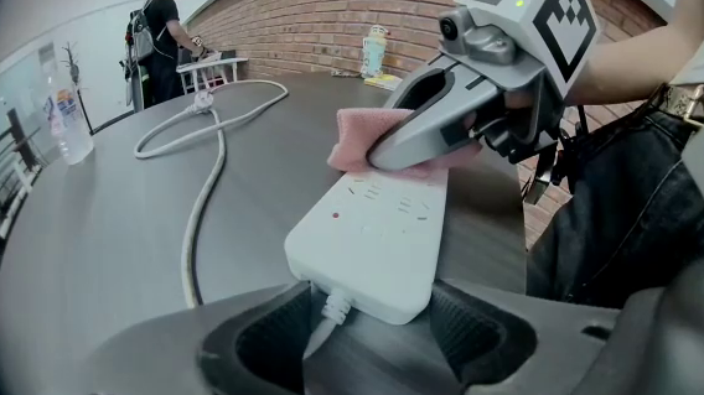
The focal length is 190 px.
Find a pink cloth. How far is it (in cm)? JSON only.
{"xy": [361, 126], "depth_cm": 12.9}
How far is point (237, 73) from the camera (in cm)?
150.4
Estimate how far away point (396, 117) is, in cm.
13.6
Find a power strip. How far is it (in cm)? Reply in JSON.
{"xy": [366, 244], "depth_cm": 10.3}
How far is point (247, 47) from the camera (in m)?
1.24
